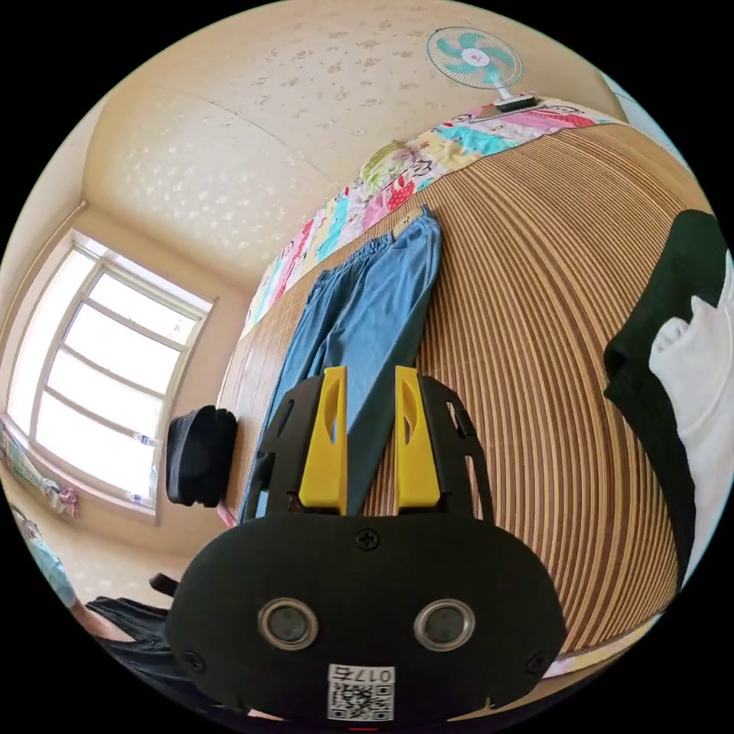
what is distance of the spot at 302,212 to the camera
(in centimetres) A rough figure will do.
127

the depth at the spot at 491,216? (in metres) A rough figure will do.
0.27

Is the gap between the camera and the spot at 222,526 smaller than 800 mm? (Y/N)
N

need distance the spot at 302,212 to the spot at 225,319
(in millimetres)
1309

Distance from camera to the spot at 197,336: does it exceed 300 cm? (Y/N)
N

